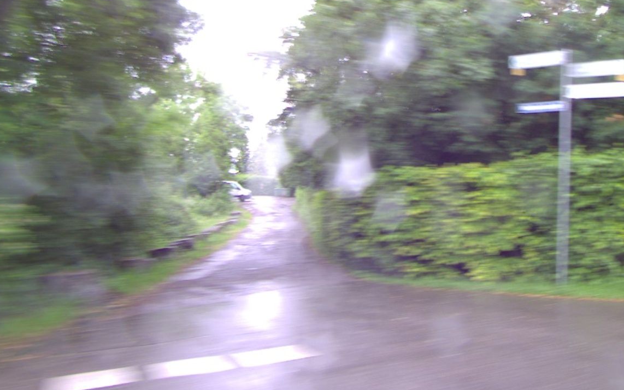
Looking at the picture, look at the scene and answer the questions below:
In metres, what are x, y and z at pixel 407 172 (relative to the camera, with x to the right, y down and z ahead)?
(1.87, -0.42, 10.39)

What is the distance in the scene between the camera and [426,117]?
11.1m

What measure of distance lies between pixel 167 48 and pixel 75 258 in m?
5.16

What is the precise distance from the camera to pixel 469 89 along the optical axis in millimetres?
10800

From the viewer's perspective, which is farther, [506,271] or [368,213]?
[368,213]

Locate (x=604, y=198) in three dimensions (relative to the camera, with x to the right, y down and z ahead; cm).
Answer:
(470, 6, 837)

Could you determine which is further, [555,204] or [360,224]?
[360,224]

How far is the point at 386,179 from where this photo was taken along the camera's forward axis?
10739 mm

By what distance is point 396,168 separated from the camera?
10.4 m

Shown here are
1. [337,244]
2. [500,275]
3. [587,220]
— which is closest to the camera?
[587,220]

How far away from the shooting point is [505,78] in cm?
1047

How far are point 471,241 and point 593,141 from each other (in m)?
3.16

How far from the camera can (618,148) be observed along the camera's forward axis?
934 cm

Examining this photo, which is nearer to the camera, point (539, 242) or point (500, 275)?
point (539, 242)

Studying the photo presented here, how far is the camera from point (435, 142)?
1089 cm

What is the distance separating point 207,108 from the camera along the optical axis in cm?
4598

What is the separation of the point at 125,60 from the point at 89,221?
3584mm

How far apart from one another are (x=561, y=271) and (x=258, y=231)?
1850 centimetres

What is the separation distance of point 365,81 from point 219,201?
112 feet

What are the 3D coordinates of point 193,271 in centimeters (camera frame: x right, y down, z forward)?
(-272, 169, 1269)

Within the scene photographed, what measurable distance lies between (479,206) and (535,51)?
2.71m

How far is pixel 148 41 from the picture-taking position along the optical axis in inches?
395

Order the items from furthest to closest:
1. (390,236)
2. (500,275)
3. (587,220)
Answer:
(390,236) → (500,275) → (587,220)
